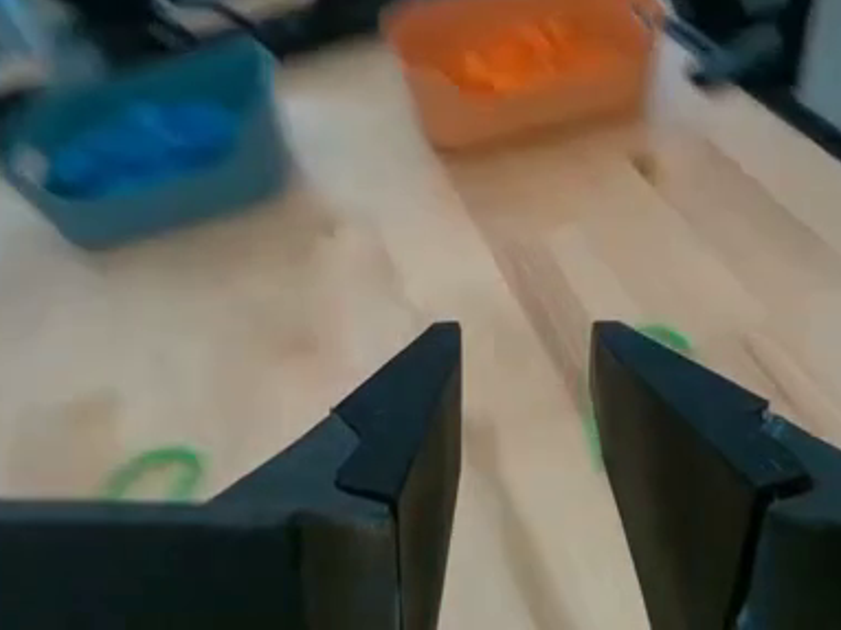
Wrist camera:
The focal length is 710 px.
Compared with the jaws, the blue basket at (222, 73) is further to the left in the image.
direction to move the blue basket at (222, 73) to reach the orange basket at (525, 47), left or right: right
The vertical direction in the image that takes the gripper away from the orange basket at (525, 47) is down.
